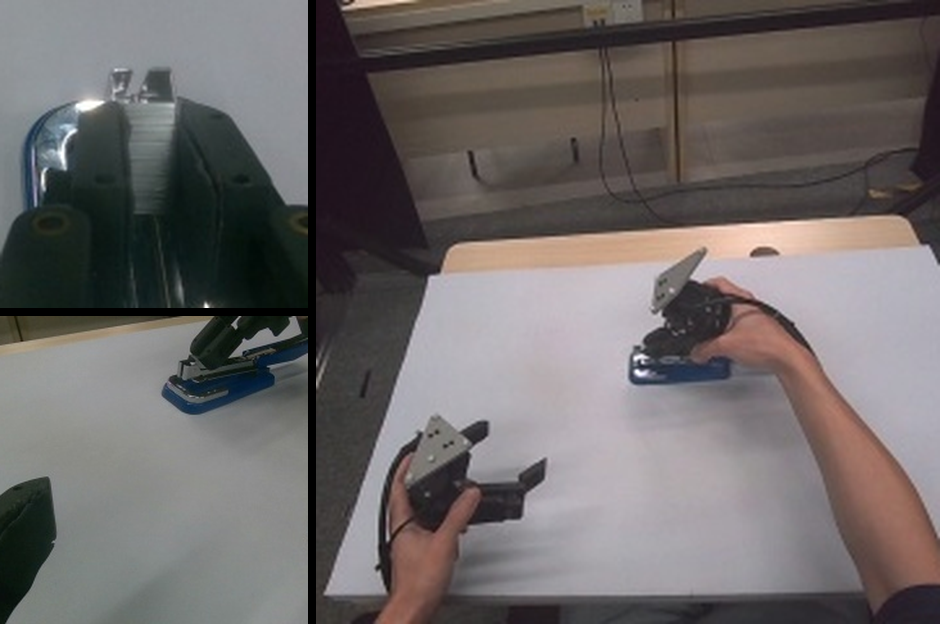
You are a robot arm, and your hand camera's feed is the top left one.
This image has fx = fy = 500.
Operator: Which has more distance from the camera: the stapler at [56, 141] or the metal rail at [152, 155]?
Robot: stapler
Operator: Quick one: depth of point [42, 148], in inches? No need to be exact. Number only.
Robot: 5
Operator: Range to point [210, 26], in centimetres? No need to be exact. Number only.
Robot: 17
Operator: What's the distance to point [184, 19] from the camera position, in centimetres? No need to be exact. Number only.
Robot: 17
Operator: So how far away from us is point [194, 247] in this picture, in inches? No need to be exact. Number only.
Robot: 3
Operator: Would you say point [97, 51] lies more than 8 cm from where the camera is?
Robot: Yes.
